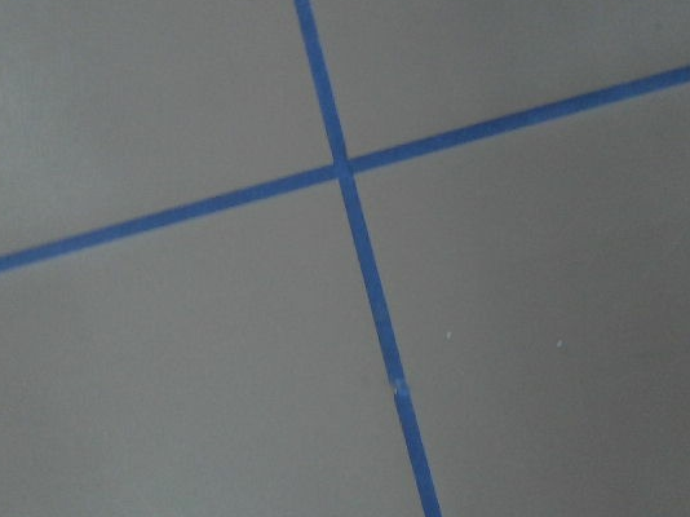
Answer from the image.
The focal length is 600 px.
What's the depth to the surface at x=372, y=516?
around 37.2 centimetres
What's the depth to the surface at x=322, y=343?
around 37.3 centimetres
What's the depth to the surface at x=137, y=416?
around 37.6 centimetres
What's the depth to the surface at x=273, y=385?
around 37.4 centimetres
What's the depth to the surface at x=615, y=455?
around 36.9 centimetres
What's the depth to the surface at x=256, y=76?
around 37.6 centimetres
